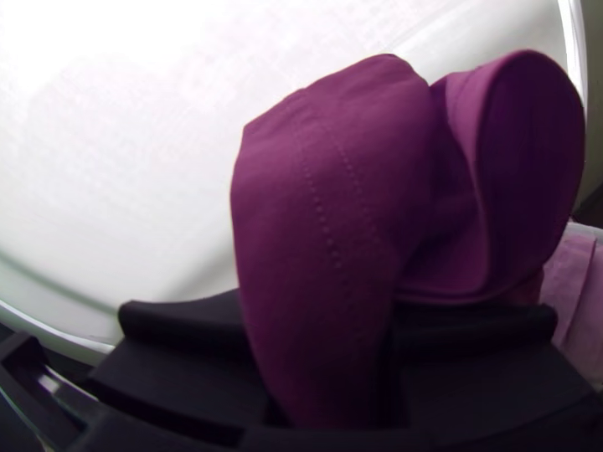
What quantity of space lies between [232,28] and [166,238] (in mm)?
419

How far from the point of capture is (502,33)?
0.288 meters

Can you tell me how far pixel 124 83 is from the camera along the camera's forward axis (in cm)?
29.2

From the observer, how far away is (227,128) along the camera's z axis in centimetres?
38.2

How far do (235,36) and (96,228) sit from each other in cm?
46.5

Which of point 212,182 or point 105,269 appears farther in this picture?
point 105,269

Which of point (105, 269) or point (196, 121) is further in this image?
point (105, 269)

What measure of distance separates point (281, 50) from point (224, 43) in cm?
7.2

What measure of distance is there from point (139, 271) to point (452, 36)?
2.584ft

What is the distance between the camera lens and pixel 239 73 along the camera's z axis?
321 mm

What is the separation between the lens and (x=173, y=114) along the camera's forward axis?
0.347 meters

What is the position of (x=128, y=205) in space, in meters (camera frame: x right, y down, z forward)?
(-0.319, -0.027, 0.459)

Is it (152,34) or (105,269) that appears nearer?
(152,34)

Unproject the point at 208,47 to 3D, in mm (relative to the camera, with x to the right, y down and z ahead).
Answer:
(-119, -208, 285)

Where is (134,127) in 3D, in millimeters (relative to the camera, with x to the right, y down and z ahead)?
(-247, -131, 348)

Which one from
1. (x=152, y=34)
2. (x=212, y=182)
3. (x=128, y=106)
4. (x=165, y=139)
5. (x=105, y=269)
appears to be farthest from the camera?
(x=105, y=269)

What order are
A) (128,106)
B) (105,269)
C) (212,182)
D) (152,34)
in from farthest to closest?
(105,269), (212,182), (128,106), (152,34)

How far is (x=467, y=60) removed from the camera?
0.330 m

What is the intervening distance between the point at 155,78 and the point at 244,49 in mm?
124

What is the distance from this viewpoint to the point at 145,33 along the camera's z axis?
9.83 inches

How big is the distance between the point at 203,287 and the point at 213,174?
1.234 feet

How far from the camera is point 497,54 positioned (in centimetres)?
31.8

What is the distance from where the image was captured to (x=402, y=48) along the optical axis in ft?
1.036
